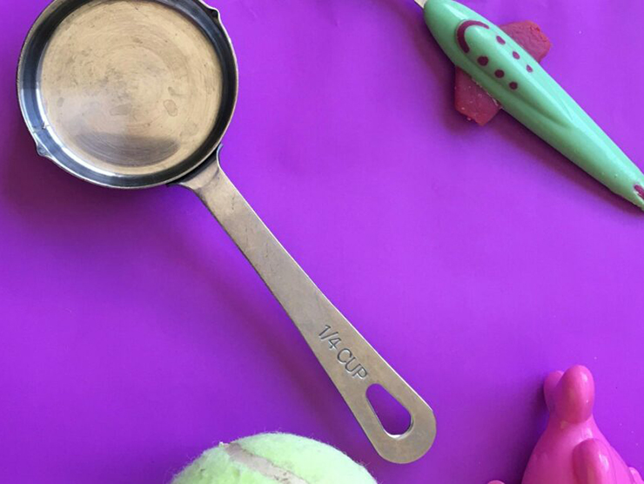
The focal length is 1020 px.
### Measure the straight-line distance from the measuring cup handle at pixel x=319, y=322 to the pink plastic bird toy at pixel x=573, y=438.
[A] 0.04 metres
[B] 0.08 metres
B

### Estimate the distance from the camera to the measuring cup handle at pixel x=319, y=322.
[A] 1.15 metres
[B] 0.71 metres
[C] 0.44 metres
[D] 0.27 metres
D

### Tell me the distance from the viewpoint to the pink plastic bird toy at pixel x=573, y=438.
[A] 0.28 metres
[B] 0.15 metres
A

